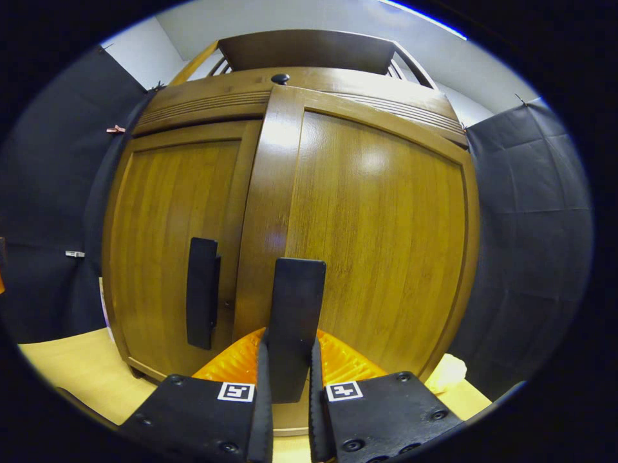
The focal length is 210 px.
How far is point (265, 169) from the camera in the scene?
6.04 inches

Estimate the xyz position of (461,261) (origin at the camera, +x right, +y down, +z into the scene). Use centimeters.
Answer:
(18.5, 3.8, 19.6)

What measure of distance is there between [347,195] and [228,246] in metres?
0.145

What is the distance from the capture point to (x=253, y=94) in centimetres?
23.6

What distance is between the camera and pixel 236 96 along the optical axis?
0.775 feet

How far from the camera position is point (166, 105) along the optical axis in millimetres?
237

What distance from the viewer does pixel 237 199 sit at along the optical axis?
0.226 meters

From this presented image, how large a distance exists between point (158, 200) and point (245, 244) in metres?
0.184

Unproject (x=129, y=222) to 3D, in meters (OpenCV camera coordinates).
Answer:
(-0.268, -0.017, 0.222)

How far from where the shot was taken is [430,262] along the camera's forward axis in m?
0.188

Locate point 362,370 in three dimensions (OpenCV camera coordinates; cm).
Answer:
(2.9, 7.7, 7.8)

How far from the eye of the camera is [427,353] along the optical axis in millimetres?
187

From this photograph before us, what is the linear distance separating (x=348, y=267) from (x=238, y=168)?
0.588 feet

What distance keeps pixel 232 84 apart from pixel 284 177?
0.267 m

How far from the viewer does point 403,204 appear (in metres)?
0.181

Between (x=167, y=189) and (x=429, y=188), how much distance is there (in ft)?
1.060

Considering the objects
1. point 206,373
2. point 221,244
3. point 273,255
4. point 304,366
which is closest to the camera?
point 206,373

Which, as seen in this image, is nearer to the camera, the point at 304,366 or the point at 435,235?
the point at 304,366

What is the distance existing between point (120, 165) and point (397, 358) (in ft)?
1.700

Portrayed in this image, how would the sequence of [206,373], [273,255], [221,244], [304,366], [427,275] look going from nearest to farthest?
[206,373]
[304,366]
[273,255]
[427,275]
[221,244]

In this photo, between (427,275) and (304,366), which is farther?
(427,275)

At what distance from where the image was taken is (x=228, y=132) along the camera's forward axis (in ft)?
0.758

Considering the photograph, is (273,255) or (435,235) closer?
(273,255)
